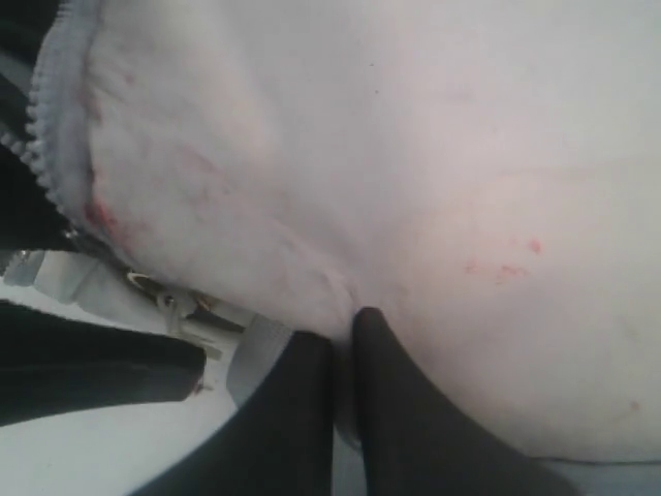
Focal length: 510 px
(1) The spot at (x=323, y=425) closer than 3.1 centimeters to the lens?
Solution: no
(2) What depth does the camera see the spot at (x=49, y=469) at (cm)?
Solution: 25.8 centimeters
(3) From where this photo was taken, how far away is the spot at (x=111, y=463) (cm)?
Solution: 25.3 centimeters
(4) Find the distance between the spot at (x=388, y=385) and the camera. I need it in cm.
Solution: 8.3 centimeters
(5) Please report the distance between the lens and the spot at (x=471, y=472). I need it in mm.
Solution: 59 millimeters
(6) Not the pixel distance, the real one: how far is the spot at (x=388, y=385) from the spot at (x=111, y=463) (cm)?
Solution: 22.6 centimeters
